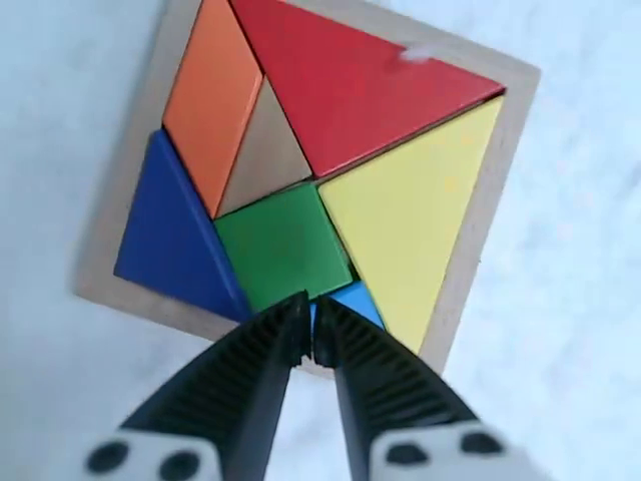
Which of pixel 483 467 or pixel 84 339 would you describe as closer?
pixel 483 467

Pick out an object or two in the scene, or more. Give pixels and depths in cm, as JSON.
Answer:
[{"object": "red triangle", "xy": [361, 86], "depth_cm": 14.0}, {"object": "green square", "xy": [281, 246], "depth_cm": 14.1}, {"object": "dark blue triangle", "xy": [175, 234], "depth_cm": 14.0}, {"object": "tan triangle", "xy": [266, 149], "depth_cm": 14.0}, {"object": "yellow triangle", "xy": [420, 215], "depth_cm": 14.4}, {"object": "square wooden tray", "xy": [510, 149], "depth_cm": 14.6}]

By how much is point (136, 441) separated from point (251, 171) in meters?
0.085

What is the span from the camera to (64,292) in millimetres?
146

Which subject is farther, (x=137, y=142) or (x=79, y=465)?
(x=137, y=142)

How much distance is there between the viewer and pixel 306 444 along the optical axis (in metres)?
0.154

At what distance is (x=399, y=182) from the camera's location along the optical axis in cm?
14.3

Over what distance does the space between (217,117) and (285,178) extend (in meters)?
0.027

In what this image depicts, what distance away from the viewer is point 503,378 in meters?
0.157

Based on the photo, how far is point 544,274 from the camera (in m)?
0.156

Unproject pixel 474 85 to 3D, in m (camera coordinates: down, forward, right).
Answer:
(-0.049, 0.143, 0.045)

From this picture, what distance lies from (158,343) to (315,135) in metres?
0.084

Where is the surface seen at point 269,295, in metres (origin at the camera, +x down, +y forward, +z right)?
(0.017, 0.142, -0.019)

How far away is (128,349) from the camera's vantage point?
14.8cm

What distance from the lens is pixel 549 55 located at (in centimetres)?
15.1

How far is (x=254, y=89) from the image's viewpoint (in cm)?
13.8

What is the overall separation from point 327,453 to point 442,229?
3.35 inches
